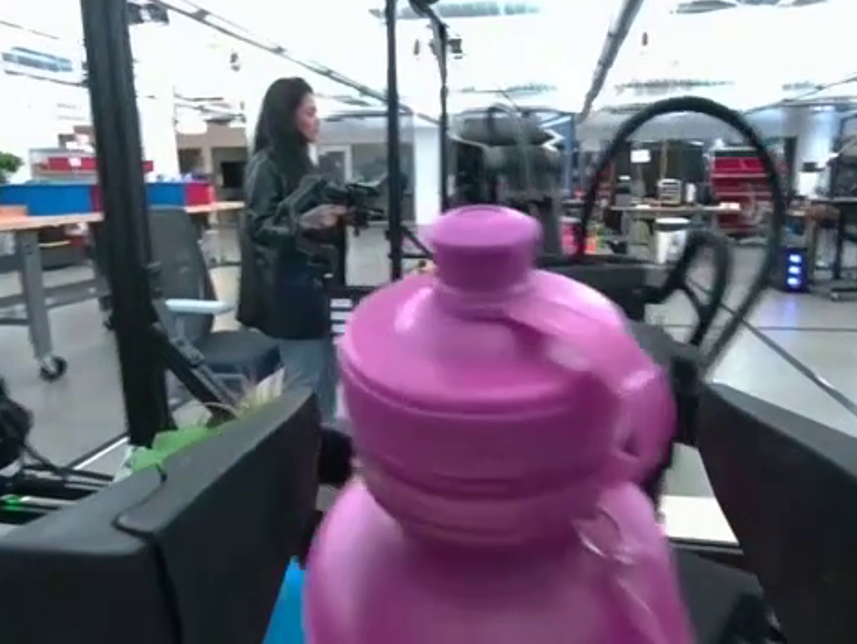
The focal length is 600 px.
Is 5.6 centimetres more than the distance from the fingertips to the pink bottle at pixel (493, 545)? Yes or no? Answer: yes
